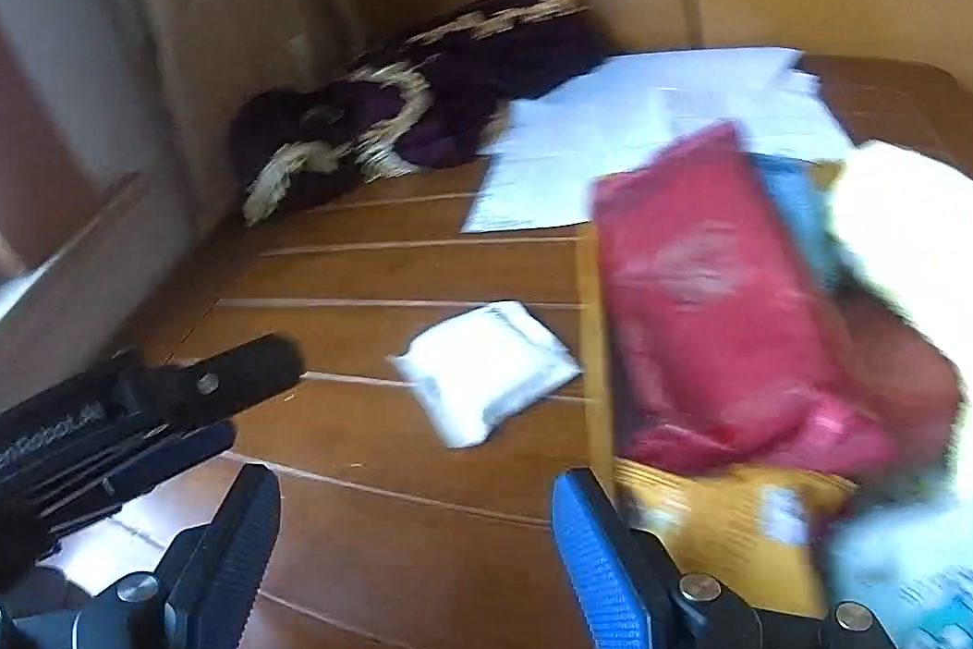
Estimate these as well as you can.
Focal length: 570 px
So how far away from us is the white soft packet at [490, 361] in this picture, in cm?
Depth: 28.1 cm.
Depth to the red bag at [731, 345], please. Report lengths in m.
I'd estimate 0.164 m.
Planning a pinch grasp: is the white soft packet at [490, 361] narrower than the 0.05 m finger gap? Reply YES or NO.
NO
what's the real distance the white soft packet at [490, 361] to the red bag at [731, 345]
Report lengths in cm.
Roughly 13.4 cm.
